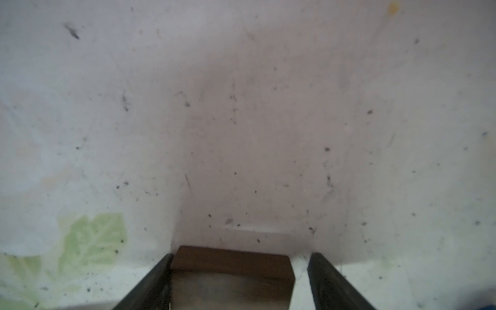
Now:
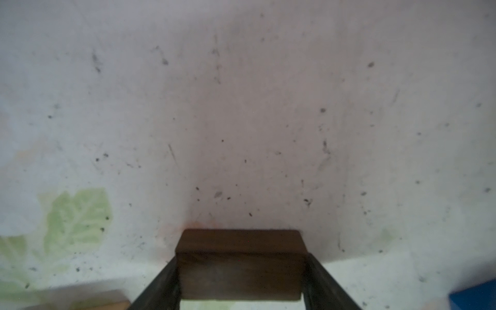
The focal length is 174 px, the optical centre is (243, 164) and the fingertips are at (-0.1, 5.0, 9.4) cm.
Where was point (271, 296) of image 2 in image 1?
out of view
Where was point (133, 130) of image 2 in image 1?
[153, 162]
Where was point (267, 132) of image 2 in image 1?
[277, 167]
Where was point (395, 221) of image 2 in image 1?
[394, 249]
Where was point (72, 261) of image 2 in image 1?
[84, 281]
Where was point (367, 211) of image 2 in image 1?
[367, 240]
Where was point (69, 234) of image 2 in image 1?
[84, 256]
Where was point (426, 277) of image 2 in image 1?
[424, 303]
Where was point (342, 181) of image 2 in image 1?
[344, 212]
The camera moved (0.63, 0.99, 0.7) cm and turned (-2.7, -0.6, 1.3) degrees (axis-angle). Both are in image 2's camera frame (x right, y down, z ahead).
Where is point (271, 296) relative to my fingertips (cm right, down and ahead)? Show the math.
In image 1: out of view, so can't triangulate
Depth ≈ 8.4 cm
Right of the camera ≈ 1.4 cm
Down from the camera ≈ 6.0 cm
Offset = (right, down, depth) - fingertips = (1.4, 6.0, 8.4) - (-0.1, 5.0, 9.4) = (1.5, 1.0, -1.0) cm
Between the fingers? yes
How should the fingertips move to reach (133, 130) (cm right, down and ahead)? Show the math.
In image 1: (153, 162)
Lens distortion: small
With the camera's turn undone = (153, 162) rotated by (2.7, 0.6, -1.3) degrees = (155, 156)
Disparity in y = 156 - 130 = 26 px
Pixels from centre = 156 - 164 = -8 px
Depth = (focal length × move down - pixels from centre × move ahead) / disparity = (174 × 0.99 - (-8) × 0.7) / 26 = (172.26 - (-5.6)) / 26 = 177.86 / 26 = 6.8 cm
Right of the camera = (x - centre x) × depth / focal length = (133 - 243) × 6.8 / 174 = -4.3 cm
Down from the camera = (y - centre y) × depth / focal length = (130 - 164) × 6.8 / 174 = -1.3 cm
Offset = (right, down, depth) - fingertips = (-4.3, -1.3, 6.8) - (-0.1, 5.0, 9.4) = (-4.2, -6.3, -2.6) cm
Between the fingers? no
